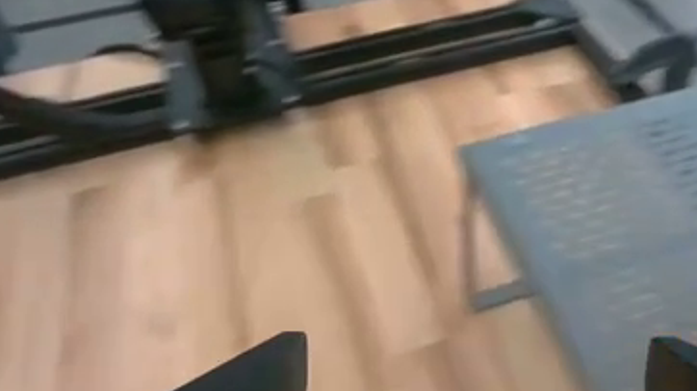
The distance between the camera and the surface at [10, 224] comes out to 59.7cm.
The estimated depth of the surface at [678, 168] from the camera is 31.7cm.
From the lens, the surface at [137, 316] is about 49.9cm away.
Straight-line distance, the surface at [93, 218] to the surface at [233, 170]: 12.8cm.
The camera is separated from the surface at [347, 343] by 45.1cm.
Of the surface at [233, 170] and the surface at [393, 364], the one farther from the camera is the surface at [233, 170].
The surface at [93, 218] sits 58.5cm from the camera.
As the crow flies, the surface at [678, 168] to the surface at [393, 364] is 22.9cm.
